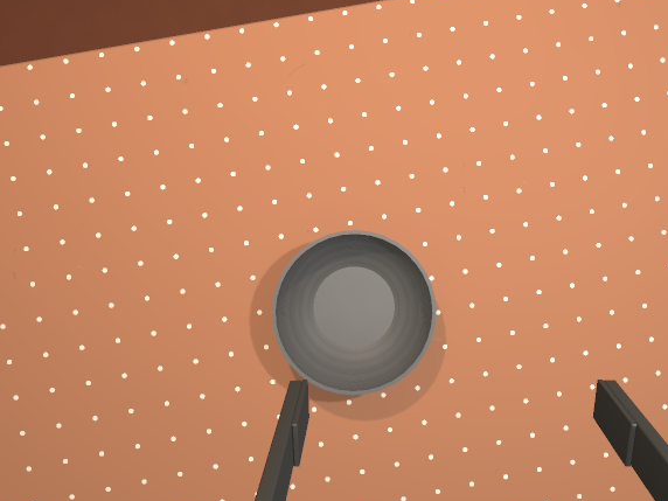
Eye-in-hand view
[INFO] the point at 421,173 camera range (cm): 44.4
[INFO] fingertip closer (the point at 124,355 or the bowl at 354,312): bowl at 354,312
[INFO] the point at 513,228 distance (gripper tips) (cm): 33.7
